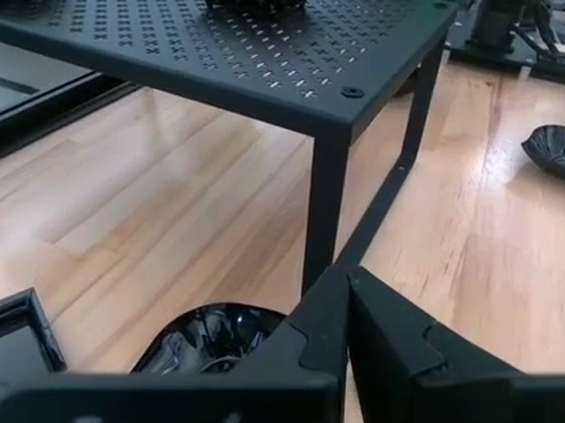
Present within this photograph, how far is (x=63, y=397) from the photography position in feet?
0.115

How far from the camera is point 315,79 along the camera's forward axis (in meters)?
0.191

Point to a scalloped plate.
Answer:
(211, 339)

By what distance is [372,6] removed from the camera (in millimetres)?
294

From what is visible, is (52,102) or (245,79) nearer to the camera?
(245,79)

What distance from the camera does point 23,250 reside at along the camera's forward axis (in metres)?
0.300

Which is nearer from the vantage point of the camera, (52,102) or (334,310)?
(334,310)

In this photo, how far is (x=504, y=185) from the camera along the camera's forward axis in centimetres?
37.7

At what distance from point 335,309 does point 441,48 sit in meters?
0.314

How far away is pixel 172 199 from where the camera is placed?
0.347 meters

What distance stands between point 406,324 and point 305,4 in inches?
10.61

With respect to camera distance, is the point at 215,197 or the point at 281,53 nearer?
the point at 281,53

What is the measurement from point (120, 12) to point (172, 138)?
172 mm

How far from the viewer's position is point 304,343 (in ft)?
0.217

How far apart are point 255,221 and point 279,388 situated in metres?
0.297

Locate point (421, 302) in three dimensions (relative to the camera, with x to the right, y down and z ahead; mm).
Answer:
(88, 58, 274)

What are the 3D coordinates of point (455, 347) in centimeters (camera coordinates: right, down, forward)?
(2.5, 2.0, 6.3)

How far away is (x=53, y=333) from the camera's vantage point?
25.0cm
